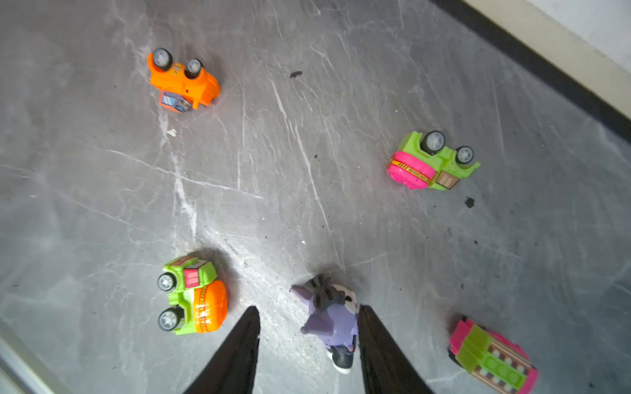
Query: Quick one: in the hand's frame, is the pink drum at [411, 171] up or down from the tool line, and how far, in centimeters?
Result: Up by 3 centimeters
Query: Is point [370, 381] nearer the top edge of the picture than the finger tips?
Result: No
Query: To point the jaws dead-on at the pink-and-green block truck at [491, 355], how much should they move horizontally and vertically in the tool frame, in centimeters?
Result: Right by 11 centimeters and down by 5 centimeters
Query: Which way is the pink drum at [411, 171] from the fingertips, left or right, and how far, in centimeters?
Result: Right by 7 centimeters
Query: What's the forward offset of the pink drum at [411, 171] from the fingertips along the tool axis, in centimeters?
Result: 8 centimeters
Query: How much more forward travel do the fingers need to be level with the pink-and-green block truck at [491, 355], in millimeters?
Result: 13 millimeters
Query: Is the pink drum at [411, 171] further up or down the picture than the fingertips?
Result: Up
